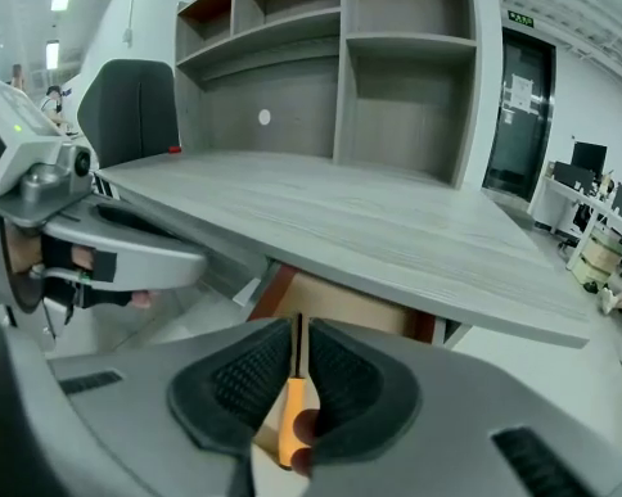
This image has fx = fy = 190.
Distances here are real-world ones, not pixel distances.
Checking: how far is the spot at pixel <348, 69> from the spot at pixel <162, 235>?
Approximately 0.446m.

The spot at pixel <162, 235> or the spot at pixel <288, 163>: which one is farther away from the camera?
Farther: the spot at pixel <288, 163>

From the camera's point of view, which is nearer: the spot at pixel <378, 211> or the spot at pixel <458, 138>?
Closer: the spot at pixel <378, 211>

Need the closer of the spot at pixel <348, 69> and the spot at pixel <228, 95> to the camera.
I'd say the spot at pixel <348, 69>.

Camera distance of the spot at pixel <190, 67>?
Looks like 0.448m.

